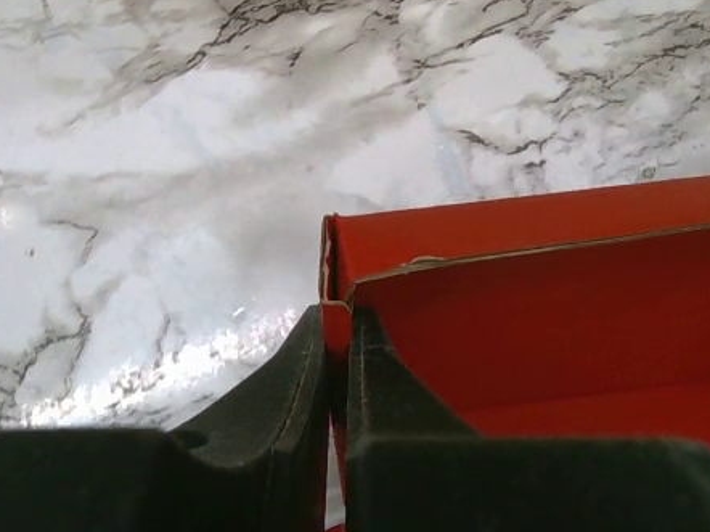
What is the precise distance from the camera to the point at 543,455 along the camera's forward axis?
3.3 cm

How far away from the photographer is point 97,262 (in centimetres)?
19.0

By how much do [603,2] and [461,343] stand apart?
133 millimetres

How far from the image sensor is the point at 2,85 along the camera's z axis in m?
0.200

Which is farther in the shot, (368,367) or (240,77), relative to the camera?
(240,77)

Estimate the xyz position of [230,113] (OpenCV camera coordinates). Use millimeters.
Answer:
(-40, -49, 200)

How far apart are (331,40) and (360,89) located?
0.020 meters

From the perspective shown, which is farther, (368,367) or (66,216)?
(66,216)

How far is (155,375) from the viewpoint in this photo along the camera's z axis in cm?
18.5

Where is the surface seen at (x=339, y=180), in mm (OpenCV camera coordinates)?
(-5, -27, 196)

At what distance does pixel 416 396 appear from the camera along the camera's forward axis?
0.302 feet

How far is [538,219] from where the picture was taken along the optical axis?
122mm

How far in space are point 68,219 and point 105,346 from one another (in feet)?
0.134

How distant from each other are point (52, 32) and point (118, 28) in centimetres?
2.1

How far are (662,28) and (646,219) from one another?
125 millimetres

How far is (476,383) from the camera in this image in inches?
6.79

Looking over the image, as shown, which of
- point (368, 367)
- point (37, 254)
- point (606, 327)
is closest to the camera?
point (368, 367)

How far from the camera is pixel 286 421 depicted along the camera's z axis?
0.271 ft

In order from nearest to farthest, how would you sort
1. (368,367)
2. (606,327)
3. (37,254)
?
1. (368,367)
2. (606,327)
3. (37,254)

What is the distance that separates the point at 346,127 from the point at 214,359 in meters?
0.082

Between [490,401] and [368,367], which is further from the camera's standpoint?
[490,401]

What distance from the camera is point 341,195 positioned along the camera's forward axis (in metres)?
0.195

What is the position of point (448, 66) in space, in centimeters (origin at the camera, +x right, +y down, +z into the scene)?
(3.1, -6.6, 20.4)
